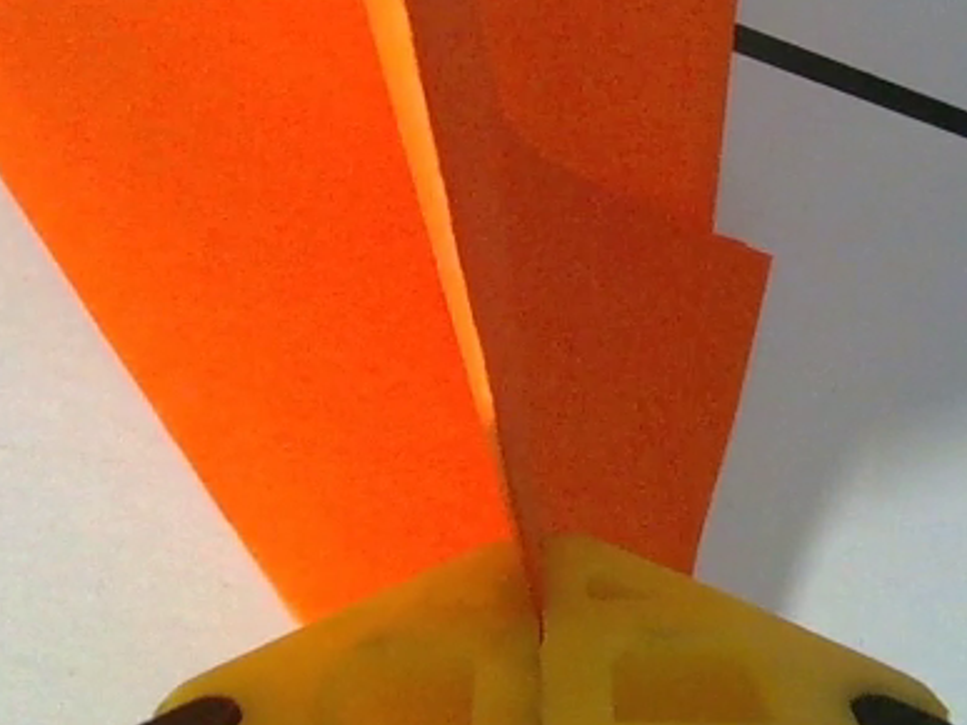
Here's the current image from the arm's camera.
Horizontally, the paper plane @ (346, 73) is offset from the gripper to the left.
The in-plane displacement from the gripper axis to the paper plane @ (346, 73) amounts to 22 mm to the left and 38 mm up.
